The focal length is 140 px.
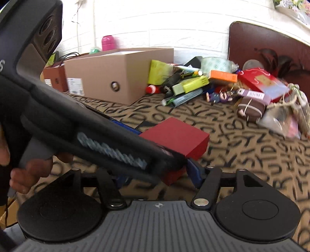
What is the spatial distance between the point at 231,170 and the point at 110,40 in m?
0.668

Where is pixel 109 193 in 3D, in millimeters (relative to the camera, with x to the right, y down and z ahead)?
(-24, 34, 64)

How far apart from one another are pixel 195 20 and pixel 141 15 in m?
0.231

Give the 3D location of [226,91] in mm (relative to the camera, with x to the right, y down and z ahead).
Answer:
(175, -89, 340)

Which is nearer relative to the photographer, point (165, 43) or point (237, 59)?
point (237, 59)

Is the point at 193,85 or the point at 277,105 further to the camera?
the point at 193,85

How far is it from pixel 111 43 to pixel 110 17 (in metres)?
0.152

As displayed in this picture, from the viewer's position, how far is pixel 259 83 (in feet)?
0.952

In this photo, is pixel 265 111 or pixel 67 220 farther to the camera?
pixel 265 111

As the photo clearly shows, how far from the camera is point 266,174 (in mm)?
154

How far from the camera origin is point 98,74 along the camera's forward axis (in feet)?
1.050

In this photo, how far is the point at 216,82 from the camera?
13.07 inches

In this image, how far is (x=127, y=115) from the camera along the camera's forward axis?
0.952 feet

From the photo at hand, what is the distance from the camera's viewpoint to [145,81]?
1.205ft

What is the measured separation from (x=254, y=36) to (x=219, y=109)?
1.095ft

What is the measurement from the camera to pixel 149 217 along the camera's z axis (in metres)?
0.049

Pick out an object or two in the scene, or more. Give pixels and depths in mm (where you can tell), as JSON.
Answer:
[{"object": "red packet", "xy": [261, 81], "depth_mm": 293}, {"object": "open cardboard box", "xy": [120, 74], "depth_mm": 294}, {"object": "brown pouch", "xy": [251, 109], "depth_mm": 255}, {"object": "clear bag", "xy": [284, 114]}, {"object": "tape roll", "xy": [217, 65], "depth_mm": 319}, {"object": "orange box", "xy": [223, 76], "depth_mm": 296}]

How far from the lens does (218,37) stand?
1.387 ft
